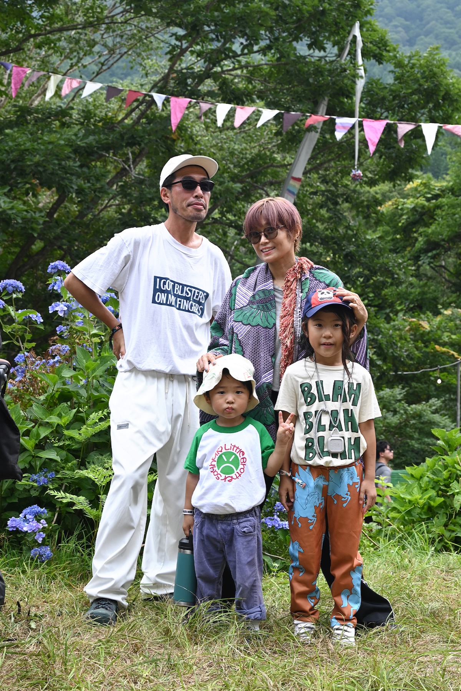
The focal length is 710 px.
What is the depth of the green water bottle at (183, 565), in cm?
298.8
